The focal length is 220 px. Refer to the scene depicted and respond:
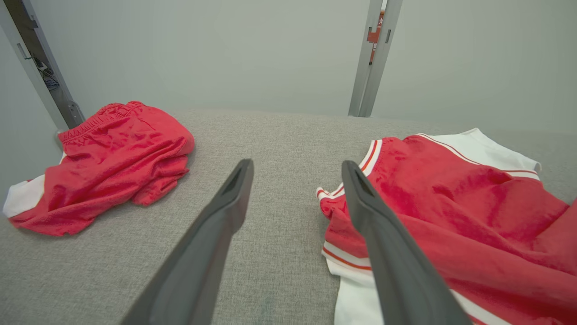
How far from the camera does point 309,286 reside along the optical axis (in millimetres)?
163

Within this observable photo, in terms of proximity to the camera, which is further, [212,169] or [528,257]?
[212,169]

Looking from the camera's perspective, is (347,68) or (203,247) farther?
(347,68)

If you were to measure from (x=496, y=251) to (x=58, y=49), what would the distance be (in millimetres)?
1059

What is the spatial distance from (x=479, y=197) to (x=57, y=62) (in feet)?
3.56

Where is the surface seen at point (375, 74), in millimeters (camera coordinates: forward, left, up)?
(643, -261, 240)

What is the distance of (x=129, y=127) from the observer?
0.881 ft

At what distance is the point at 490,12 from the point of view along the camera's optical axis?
534mm

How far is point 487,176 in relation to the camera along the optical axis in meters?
0.25

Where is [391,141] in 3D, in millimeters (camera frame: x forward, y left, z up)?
(298, -143, 19)

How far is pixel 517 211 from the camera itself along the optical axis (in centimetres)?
19.8

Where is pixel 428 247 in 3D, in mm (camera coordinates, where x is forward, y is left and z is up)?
(159, -104, -68)

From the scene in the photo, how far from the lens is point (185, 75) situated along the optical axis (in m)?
0.67

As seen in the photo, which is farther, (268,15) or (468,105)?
(468,105)

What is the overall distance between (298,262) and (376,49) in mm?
623

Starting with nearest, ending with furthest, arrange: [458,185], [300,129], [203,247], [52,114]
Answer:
1. [203,247]
2. [458,185]
3. [300,129]
4. [52,114]

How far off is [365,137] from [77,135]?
1.314ft

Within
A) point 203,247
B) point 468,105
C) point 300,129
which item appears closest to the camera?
point 203,247

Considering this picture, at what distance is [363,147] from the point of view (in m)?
0.31

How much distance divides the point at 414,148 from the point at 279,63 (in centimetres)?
47.5

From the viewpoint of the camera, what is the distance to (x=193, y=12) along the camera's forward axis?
0.57 meters

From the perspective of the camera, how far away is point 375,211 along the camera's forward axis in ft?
0.25

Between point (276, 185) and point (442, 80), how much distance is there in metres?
0.67
